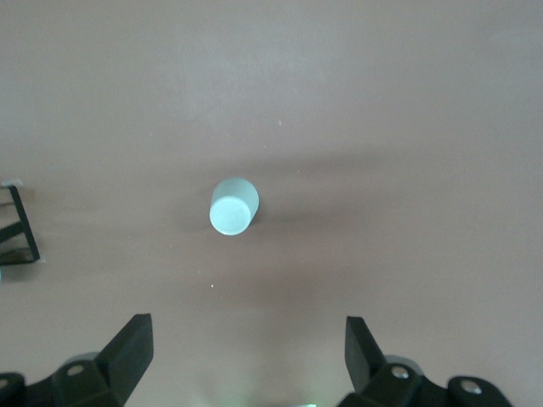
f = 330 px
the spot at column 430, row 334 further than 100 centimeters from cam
No.

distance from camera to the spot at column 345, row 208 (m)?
Along the camera's viewing axis, the spot at column 345, row 208 is 0.535 meters out.

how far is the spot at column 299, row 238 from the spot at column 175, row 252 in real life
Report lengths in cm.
The distance of the spot at column 175, row 252 from the spot at column 299, row 238 is about 21.1 centimeters.

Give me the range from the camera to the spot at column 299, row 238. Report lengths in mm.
The spot at column 299, row 238 has a depth from the camera of 549 millimeters.

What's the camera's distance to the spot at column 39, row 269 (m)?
Relative to the camera, the spot at column 39, row 269 sits at a depth of 0.557 meters.

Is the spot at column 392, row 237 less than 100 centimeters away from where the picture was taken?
Yes.

